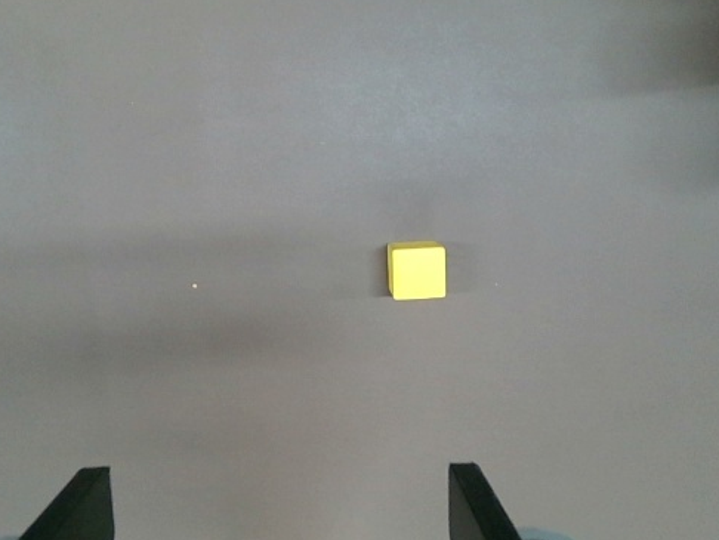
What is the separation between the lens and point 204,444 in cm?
61.4

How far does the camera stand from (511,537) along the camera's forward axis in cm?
11.6

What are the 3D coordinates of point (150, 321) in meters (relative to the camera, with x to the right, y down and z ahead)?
(-0.219, 0.054, 0.585)

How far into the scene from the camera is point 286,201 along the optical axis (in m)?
0.569

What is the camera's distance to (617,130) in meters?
0.572

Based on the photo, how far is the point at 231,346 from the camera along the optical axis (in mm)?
595

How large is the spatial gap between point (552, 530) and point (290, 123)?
52.6 cm

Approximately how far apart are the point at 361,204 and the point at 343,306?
0.106 meters

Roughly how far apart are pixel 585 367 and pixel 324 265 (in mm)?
294

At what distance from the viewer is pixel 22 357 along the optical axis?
586 millimetres

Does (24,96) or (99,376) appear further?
(99,376)

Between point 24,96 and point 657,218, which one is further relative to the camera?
point 657,218

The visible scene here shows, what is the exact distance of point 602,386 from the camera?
623 mm

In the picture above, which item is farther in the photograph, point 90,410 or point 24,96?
point 90,410

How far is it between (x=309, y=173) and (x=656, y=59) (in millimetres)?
347

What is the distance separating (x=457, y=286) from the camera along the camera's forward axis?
595 millimetres

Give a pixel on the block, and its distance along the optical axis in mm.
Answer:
(417, 271), 544 mm

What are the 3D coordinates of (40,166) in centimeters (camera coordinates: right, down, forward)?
(-32.0, -10.4, 55.0)
